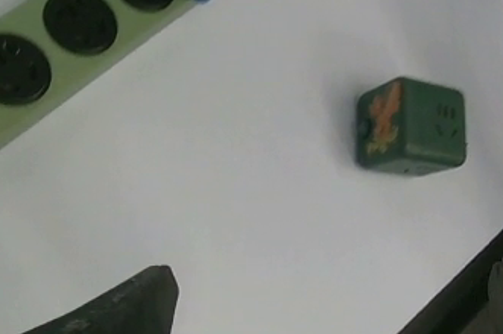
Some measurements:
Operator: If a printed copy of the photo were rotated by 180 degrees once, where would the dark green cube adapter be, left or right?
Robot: Left
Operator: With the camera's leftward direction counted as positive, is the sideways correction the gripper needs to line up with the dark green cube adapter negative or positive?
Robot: Negative
